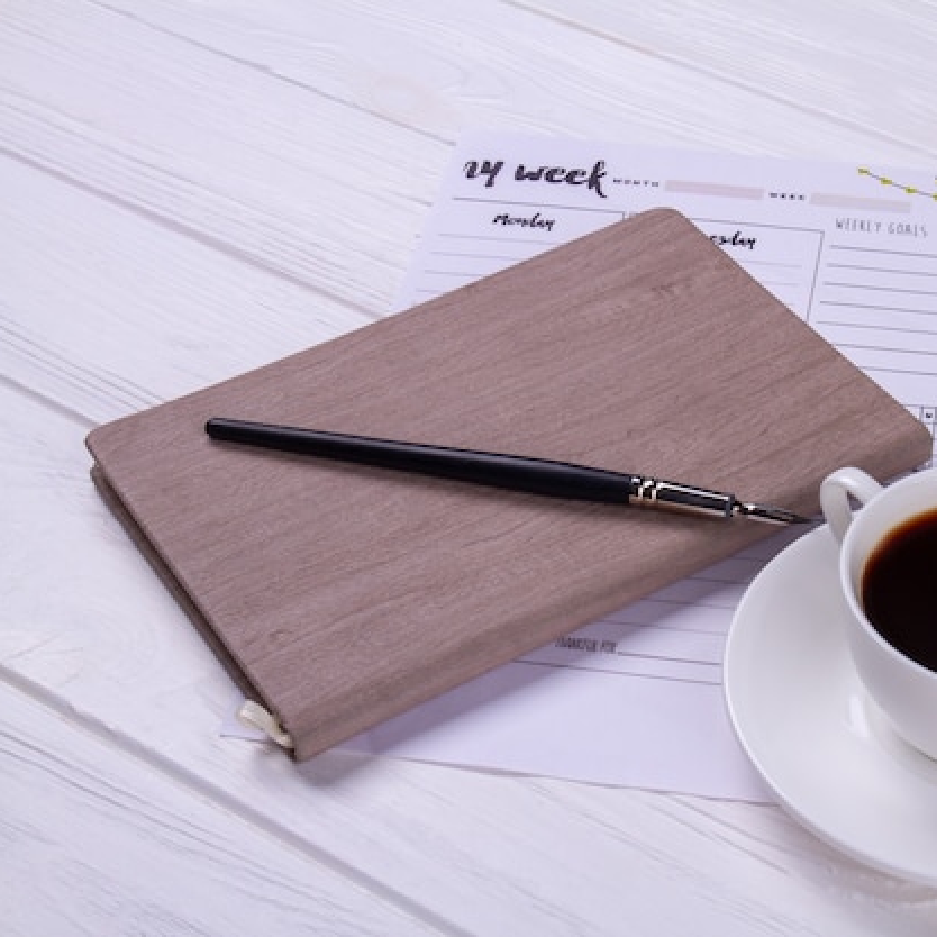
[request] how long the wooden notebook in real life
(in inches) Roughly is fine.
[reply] 8
